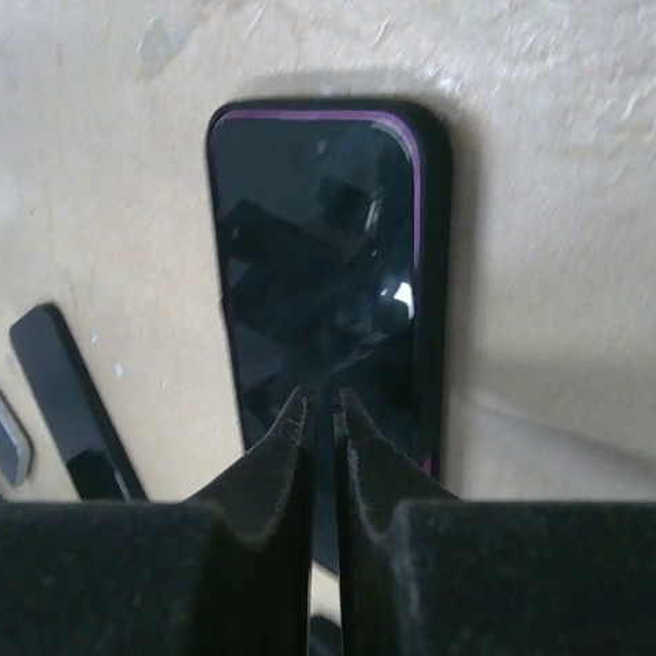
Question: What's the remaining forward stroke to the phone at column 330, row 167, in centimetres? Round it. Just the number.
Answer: 4

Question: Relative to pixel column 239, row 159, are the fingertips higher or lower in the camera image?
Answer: lower

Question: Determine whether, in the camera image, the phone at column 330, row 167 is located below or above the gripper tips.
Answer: above

